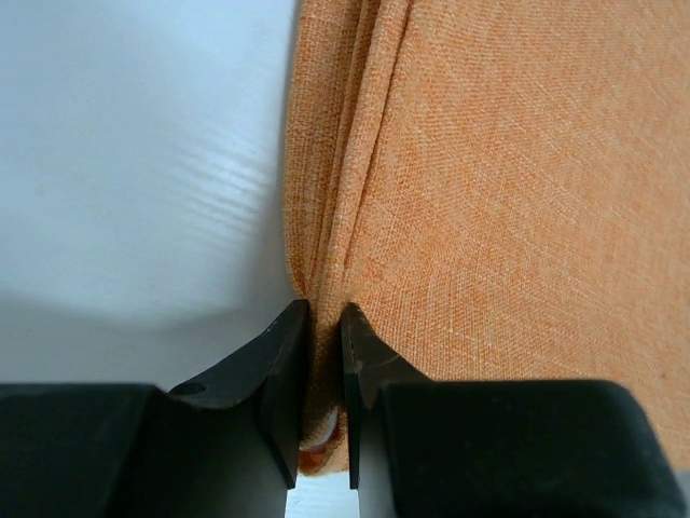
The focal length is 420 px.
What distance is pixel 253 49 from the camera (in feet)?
0.47

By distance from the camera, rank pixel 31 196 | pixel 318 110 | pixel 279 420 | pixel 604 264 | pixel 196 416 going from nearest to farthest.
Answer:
pixel 196 416
pixel 279 420
pixel 31 196
pixel 318 110
pixel 604 264

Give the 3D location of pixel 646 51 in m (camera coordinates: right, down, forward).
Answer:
(0.140, -0.100, 0.196)

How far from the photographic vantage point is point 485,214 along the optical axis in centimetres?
16.7

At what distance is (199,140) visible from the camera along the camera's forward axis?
0.14 metres

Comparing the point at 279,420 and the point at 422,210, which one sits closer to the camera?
the point at 279,420

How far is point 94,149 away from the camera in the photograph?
123 mm

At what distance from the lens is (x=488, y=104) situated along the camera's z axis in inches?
6.43

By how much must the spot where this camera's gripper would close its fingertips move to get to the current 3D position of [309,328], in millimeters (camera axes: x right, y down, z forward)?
(-6, 4, -17)

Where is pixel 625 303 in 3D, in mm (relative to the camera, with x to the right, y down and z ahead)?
(139, 19, 209)

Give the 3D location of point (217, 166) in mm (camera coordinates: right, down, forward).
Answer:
(-43, -33, 140)

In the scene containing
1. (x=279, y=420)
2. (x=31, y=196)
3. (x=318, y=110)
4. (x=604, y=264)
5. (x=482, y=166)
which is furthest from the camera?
(x=604, y=264)

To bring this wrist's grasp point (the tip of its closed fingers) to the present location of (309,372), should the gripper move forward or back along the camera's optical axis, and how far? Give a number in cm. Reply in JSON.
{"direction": "back", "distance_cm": 2.1}

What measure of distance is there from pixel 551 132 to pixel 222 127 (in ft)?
0.44

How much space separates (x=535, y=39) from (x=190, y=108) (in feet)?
0.45

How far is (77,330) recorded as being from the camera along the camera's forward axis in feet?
0.41

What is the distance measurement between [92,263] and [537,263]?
6.62 inches

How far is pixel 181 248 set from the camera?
13.7 cm

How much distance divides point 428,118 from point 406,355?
0.09 m

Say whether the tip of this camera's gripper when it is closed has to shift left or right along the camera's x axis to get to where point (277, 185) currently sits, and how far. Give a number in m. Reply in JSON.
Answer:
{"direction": "left", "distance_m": 0.019}

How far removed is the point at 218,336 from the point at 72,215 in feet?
0.19

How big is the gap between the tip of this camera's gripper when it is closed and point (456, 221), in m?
0.06

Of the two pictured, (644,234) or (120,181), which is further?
(644,234)

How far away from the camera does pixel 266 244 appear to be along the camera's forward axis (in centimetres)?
15.0

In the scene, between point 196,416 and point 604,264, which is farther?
point 604,264

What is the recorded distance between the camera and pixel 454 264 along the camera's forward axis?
163 mm

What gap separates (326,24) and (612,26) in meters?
0.14
